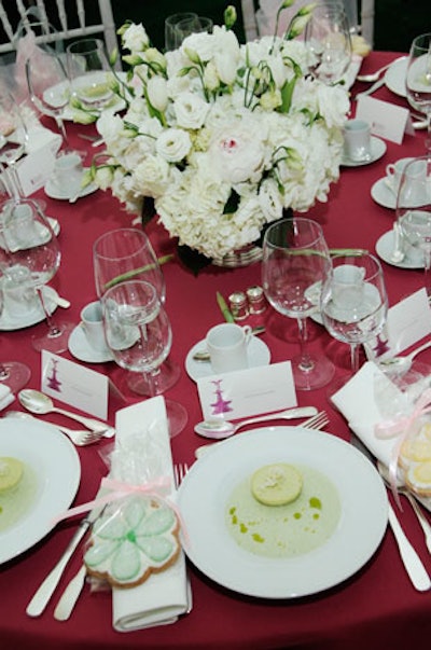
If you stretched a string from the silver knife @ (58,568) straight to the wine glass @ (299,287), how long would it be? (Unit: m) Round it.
approximately 0.5 m
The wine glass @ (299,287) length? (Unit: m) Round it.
approximately 0.2 m
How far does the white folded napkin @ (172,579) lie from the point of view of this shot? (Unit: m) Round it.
approximately 1.3 m
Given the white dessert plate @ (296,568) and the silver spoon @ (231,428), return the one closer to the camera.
the white dessert plate
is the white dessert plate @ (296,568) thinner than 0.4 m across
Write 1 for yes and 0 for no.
1
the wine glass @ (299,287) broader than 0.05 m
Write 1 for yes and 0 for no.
1
